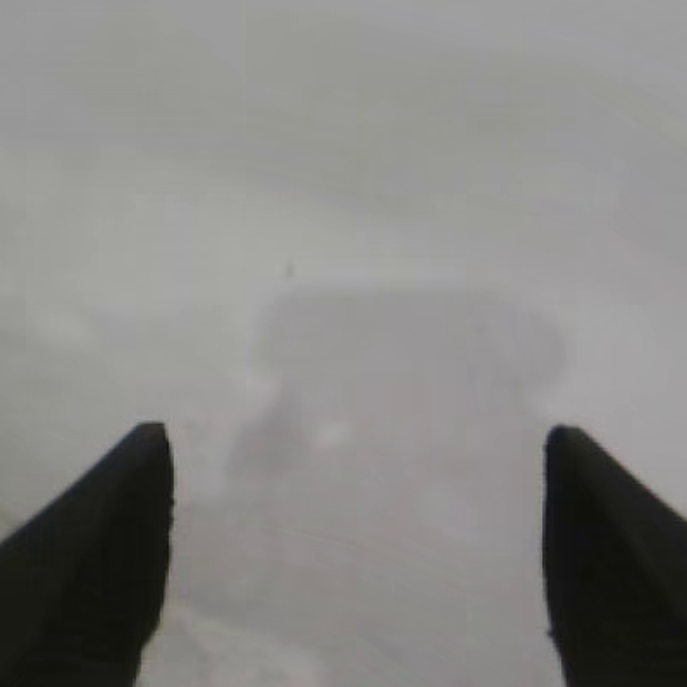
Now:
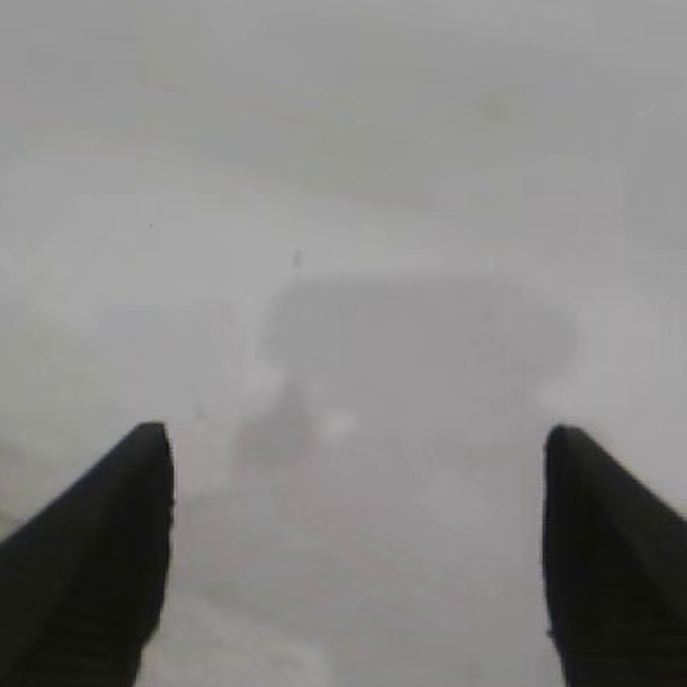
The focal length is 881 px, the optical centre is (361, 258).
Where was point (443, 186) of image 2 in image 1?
[435, 197]
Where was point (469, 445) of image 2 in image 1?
[461, 452]
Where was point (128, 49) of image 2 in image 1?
[123, 61]
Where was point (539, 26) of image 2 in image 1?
[529, 39]
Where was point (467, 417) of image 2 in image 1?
[459, 425]
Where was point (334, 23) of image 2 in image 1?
[328, 36]
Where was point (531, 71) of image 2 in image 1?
[521, 83]
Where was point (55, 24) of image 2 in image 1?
[51, 37]
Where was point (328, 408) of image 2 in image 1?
[321, 416]
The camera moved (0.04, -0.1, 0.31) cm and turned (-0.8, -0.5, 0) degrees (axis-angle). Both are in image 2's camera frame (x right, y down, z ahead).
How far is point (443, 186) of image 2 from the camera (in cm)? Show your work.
Match in image 1: (435, 197)
Lens distortion: small
Without the rotation = (435, 197) rotated by (0.8, 0.5, 0) degrees = (443, 185)
Shift in y = 185 - 186 = -1 px, too small to triangulate
Depth by eye: about 28.4 cm
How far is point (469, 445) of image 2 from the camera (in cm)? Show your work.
Match in image 1: (461, 452)
Lens distortion: small
Without the rotation = (461, 452) rotated by (0.8, 0.5, 0) degrees = (468, 439)
Shift in y = 439 - 445 = -6 px, too small to triangulate
Depth by eye: about 26.5 cm
